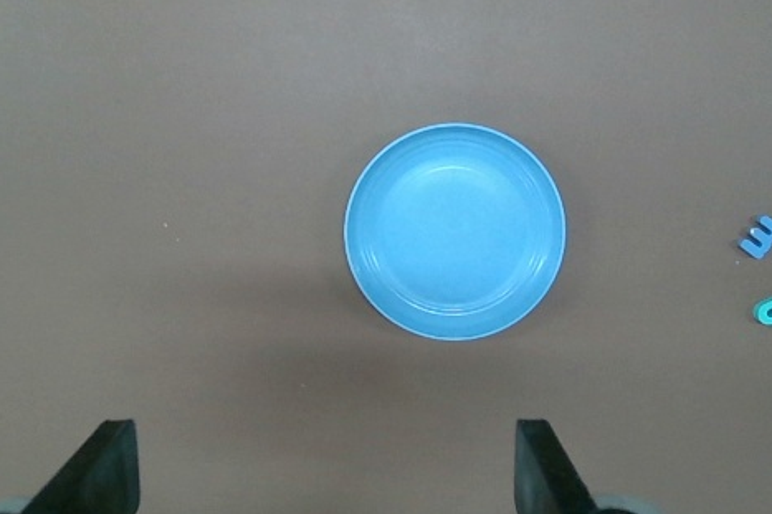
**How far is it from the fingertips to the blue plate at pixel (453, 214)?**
0.438 meters

